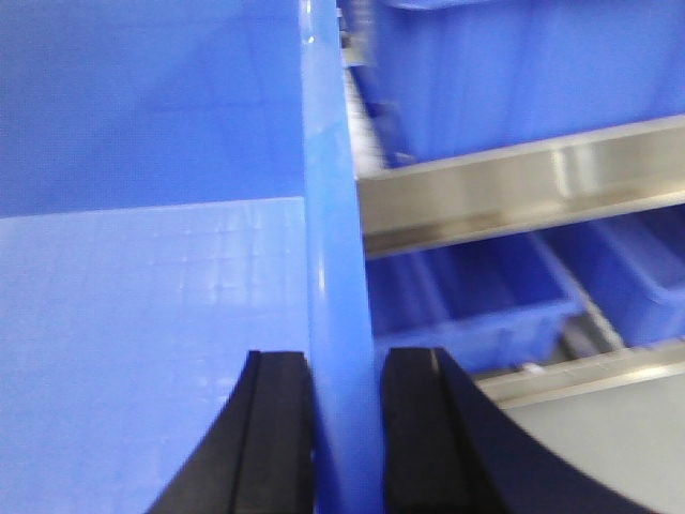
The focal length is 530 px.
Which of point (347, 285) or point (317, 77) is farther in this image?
point (317, 77)

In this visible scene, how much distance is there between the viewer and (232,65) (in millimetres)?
273

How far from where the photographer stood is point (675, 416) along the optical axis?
1113mm

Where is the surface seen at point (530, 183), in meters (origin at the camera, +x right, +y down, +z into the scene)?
(0.185, -0.055, 0.515)

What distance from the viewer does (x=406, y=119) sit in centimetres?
46.5

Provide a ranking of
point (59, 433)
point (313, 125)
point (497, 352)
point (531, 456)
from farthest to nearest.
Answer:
point (497, 352)
point (59, 433)
point (313, 125)
point (531, 456)

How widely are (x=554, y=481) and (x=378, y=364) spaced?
44 mm

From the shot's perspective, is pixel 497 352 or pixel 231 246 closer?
pixel 231 246

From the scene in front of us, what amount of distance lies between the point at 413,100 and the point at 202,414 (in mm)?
304

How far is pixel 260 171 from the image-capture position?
12.43 inches

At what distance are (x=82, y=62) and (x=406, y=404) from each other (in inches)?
10.66

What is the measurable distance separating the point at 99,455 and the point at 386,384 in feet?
0.735

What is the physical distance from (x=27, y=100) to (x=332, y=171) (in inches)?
9.10

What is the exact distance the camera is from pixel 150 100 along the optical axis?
0.275 m

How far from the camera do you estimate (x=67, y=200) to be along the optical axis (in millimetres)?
314

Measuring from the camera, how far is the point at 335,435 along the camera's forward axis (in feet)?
0.310

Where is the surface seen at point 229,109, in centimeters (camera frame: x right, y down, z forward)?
(-5.8, -6.9, 28.0)

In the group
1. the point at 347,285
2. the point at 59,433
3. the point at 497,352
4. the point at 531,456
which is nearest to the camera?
the point at 531,456

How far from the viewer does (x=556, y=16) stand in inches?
16.11

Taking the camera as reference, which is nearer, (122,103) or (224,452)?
(224,452)

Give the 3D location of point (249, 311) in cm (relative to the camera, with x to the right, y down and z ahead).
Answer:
(-5.1, 4.0, 30.2)

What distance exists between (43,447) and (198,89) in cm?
19.4

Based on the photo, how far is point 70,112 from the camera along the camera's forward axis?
290 millimetres
